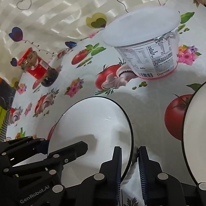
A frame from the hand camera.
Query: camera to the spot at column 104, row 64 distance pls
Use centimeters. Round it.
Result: 30 cm from the camera.
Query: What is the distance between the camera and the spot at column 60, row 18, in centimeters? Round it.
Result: Roughly 37 cm.
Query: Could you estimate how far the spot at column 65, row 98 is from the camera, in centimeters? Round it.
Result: Approximately 31 cm.
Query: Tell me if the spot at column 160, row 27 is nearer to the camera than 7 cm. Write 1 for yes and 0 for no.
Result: 0
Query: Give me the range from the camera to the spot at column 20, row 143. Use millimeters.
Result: Its depth is about 163 mm.
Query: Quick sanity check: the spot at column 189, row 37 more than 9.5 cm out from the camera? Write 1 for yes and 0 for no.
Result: 1
